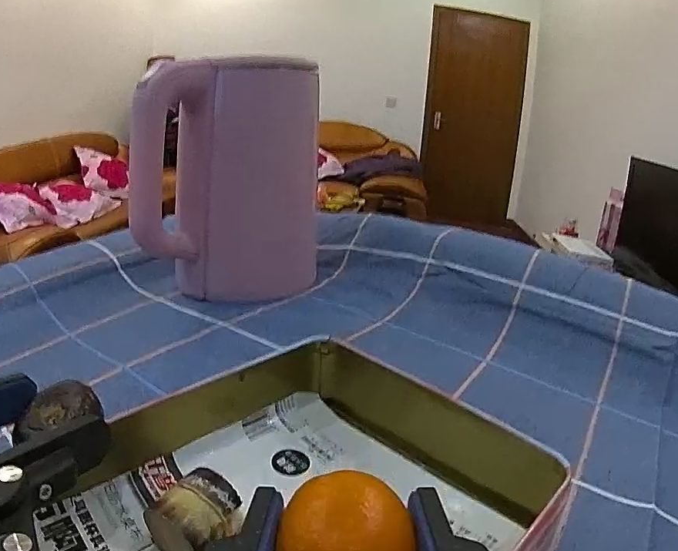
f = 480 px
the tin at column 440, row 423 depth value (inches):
8.1
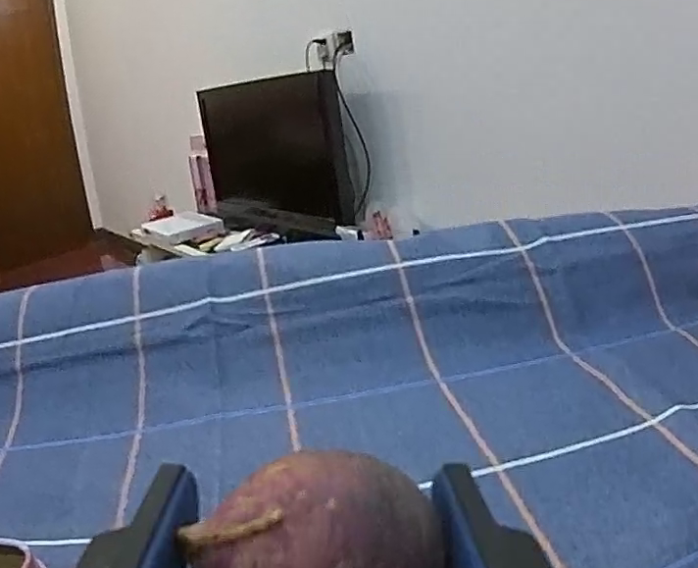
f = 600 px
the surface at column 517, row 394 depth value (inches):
12.6
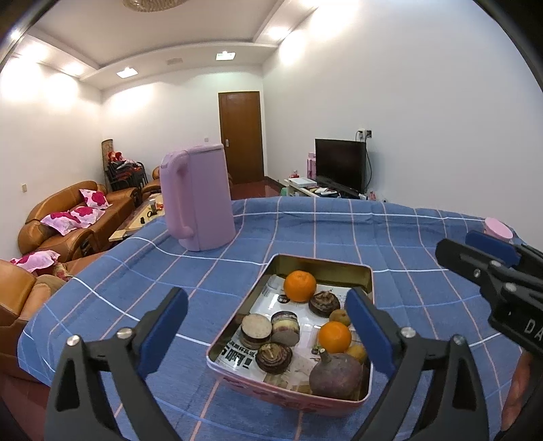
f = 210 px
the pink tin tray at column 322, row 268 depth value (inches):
11.6
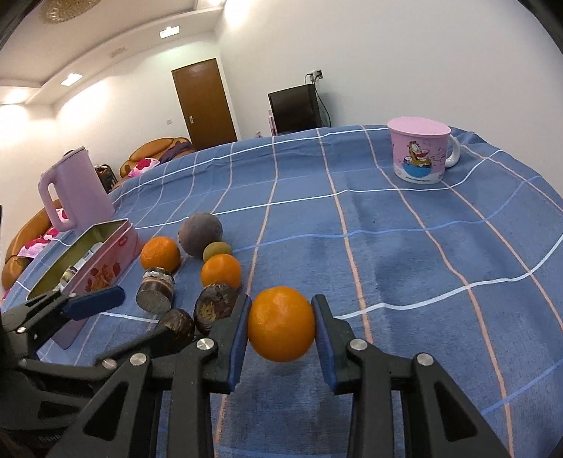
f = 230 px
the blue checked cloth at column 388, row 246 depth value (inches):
7.3
